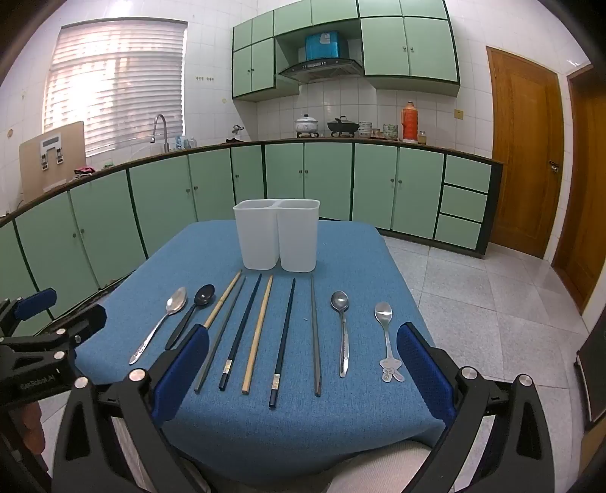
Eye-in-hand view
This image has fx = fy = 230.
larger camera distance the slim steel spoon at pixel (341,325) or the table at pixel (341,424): The slim steel spoon.
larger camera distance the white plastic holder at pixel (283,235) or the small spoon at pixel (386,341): The white plastic holder.
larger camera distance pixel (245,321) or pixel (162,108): Pixel (162,108).
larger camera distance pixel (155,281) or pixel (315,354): Pixel (155,281).
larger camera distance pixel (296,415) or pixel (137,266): Pixel (137,266).
